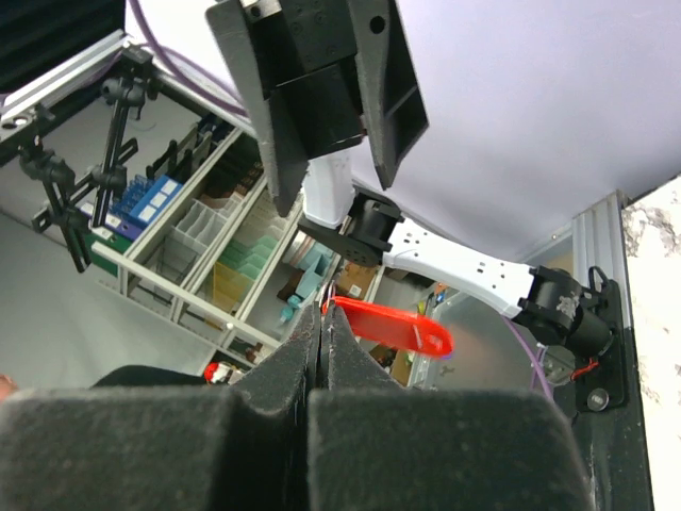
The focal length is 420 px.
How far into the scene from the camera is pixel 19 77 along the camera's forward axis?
2.265 m

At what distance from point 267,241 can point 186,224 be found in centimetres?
46.2

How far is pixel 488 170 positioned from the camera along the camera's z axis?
2.550ft

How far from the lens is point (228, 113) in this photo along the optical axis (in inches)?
33.06

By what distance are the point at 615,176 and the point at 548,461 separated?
82.2 cm

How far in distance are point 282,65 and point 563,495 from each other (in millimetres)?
262

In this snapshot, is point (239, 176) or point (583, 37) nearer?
point (583, 37)

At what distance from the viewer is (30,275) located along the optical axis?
2.389 m

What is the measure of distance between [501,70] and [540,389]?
1.623 feet

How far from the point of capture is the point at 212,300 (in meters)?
2.198

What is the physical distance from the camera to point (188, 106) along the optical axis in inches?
123.72

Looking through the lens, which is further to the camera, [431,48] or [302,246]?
[302,246]

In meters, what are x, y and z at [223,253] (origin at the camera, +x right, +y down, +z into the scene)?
(-0.667, -0.022, 2.335)

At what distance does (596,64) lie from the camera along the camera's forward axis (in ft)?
1.922

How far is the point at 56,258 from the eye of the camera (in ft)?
8.148

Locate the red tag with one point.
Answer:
(396, 326)

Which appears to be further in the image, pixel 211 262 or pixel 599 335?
pixel 211 262

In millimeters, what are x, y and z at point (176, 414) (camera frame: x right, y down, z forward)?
(-13, 12, 33)
